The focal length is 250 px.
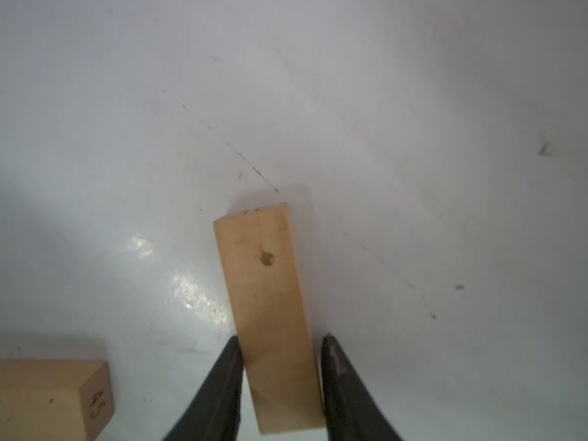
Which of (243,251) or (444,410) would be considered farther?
(444,410)

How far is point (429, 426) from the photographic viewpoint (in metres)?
0.107

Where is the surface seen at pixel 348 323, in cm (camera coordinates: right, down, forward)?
(2.1, 3.8, 10.1)

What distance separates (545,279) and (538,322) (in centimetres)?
1.6

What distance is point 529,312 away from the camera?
0.321 ft

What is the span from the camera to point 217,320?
101mm

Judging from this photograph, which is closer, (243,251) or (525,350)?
(243,251)

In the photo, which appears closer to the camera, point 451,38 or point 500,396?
point 451,38

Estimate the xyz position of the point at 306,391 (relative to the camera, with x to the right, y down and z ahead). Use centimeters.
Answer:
(0.4, 5.4, 8.6)

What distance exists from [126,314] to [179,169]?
61 millimetres

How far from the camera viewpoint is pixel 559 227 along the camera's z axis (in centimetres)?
9.2

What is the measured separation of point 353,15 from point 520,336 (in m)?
0.124

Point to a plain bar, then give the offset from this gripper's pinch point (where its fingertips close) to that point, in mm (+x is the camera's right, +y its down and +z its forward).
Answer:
(268, 291), offset (-2, -25, -15)

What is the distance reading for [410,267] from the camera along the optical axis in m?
0.096

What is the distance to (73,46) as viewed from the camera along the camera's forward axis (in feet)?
0.266

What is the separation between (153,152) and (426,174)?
9.9 cm

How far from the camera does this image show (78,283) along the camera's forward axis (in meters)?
0.097

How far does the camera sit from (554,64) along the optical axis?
0.274ft
